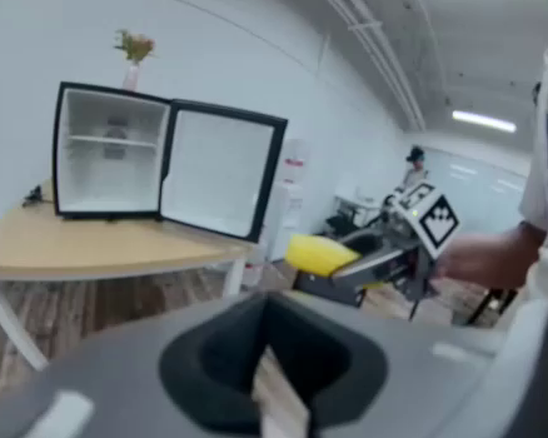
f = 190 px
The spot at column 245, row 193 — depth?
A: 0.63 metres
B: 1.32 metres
A

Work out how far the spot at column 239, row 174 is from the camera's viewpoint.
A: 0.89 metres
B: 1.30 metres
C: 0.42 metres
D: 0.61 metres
D

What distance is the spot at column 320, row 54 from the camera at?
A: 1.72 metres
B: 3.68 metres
A

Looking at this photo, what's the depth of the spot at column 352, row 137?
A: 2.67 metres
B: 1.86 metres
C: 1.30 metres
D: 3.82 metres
A

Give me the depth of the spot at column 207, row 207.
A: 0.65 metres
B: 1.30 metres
A

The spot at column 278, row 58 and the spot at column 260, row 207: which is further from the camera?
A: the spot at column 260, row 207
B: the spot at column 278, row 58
B

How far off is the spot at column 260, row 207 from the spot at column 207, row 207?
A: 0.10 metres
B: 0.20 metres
B

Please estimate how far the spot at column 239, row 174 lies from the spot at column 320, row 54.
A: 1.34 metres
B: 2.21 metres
B

